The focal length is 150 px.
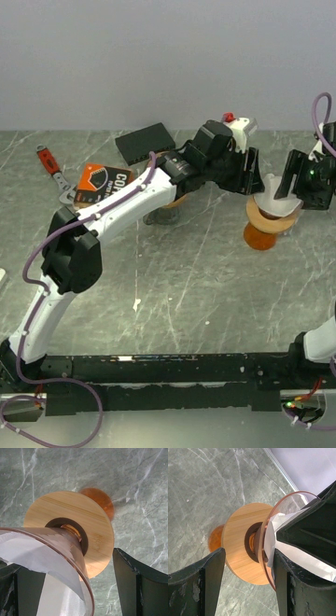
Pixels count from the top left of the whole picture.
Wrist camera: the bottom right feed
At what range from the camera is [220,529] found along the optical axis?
1.097 feet

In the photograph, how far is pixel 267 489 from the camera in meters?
0.42

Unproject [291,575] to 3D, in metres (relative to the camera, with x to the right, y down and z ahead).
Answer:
(0.021, 0.023, 0.080)

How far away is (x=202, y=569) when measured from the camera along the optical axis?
0.290 feet

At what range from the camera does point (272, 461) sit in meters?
0.44

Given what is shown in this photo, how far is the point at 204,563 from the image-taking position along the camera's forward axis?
0.327ft

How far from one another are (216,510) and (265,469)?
195 mm

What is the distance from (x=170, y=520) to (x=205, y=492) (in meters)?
0.10

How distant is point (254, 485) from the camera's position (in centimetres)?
40.0

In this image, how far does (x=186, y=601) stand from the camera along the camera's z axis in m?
0.07

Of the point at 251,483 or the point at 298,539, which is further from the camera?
the point at 251,483

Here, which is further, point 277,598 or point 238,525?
point 238,525

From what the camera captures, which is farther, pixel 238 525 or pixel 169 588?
pixel 238 525

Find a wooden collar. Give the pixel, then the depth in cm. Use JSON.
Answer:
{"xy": [241, 542], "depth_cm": 20.5}

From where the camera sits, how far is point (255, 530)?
220mm

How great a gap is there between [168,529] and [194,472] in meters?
0.14

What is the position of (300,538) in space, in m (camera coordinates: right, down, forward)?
(0.046, 0.006, 0.144)

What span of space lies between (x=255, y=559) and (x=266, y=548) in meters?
0.09
